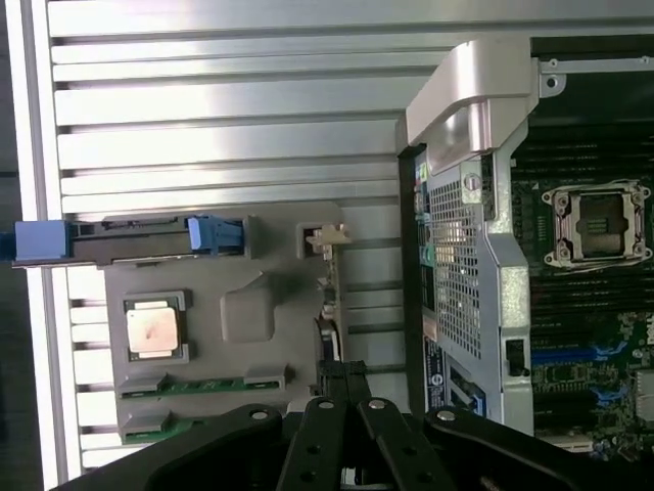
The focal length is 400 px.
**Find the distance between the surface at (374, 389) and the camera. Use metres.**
0.383

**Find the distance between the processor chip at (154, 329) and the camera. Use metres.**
0.352

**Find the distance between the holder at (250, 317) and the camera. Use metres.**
0.231

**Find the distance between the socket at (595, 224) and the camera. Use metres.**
0.362

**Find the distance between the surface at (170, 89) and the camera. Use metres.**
0.369

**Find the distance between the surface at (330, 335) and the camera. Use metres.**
0.299

